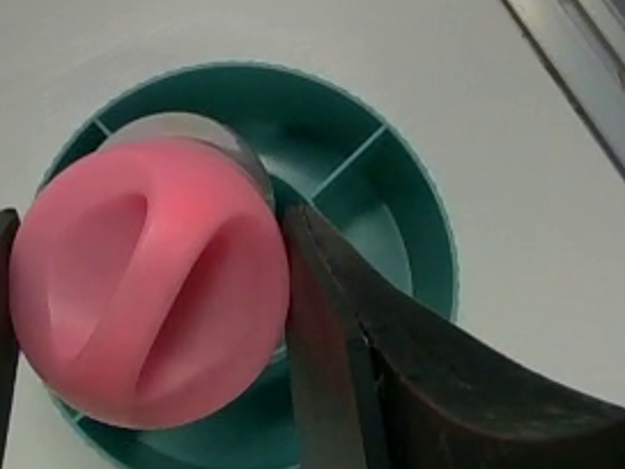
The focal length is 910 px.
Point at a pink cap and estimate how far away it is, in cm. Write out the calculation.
Pixel: (148, 279)
Opposite edges: (149, 141), (149, 426)
Size in the image = 426 − 141 = 285 px
Physical size ≈ 4.1 cm
Depth = focal length × physical size / size in the image = 910 × 4.1 / 285 = 13.1 cm
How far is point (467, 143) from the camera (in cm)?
41.1
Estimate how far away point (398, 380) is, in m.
0.079
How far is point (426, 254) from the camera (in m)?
0.329
